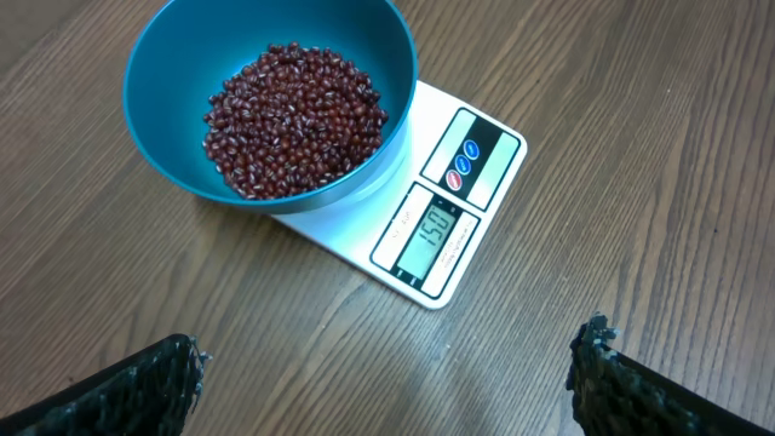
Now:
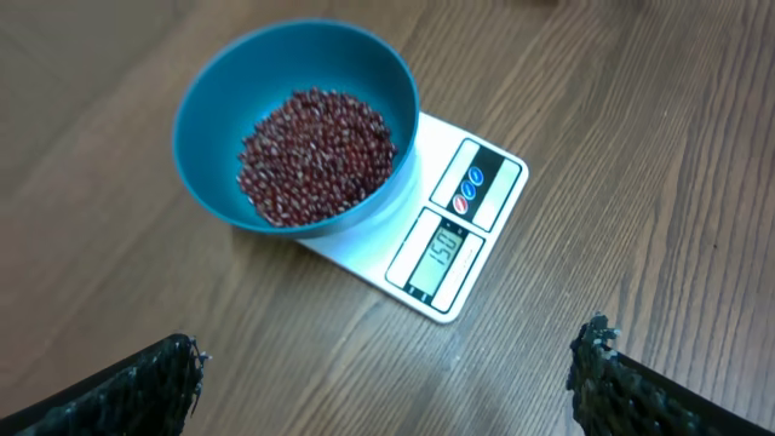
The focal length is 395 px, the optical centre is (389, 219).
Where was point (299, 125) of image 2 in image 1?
[276, 84]
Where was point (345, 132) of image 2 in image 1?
[329, 94]
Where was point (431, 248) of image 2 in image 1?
[422, 228]
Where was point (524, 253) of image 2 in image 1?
[520, 235]
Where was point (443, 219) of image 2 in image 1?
[435, 196]
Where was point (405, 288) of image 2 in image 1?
[392, 271]
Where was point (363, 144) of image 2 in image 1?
[349, 109]
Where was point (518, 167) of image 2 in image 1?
[517, 142]
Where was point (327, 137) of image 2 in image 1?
[308, 99]
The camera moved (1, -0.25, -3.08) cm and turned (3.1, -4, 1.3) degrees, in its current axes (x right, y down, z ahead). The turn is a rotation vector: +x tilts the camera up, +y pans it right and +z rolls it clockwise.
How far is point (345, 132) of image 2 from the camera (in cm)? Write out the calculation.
In image 1: (329, 94)
Lens distortion: small
Without the rotation = (329, 94) rotated by (-3.1, 4, -1.3) degrees = (355, 119)
Parallax in y = 119 - 132 = -13 px
Pixels from centre = 119 - 219 = -100 px
Depth = (focal length · move down - pixels from centre · move ahead) / parallax = (395 · (-0.25) - (-100) · (-3.08)) / (-13) = (-98.75 - 308) / (-13) = -406.75 / (-13) = 31.3 cm
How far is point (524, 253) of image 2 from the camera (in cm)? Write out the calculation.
In image 1: (520, 235)
Lens distortion: small
Without the rotation = (520, 235) rotated by (-3.1, 4, -1.3) degrees = (553, 254)
Parallax in x = 553 - 524 = 29 px
Pixels from centre = 553 - 389 = 164 px
Depth = (focal length · move right - pixels from centre · move ahead) / parallax = (395 · 1 - 164 · (-3.08)) / 29 = (395 - (-505.12)) / 29 = 900.12 / 29 = 31.0 cm
